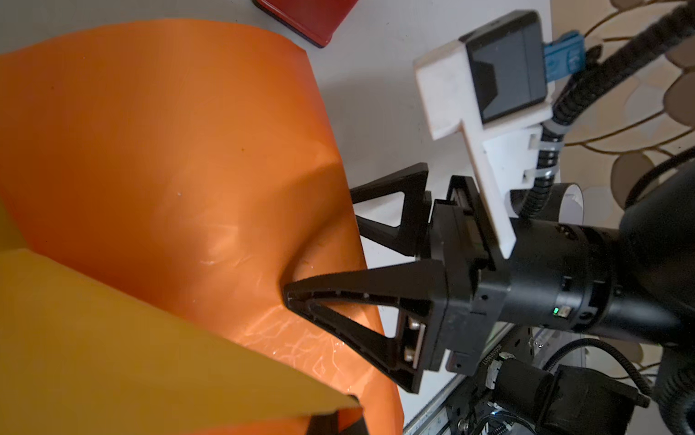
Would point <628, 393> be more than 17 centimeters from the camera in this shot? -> Yep
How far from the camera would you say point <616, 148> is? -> 50.9 centimeters
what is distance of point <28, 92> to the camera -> 11.1 centimeters
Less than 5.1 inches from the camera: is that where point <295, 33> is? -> Nope
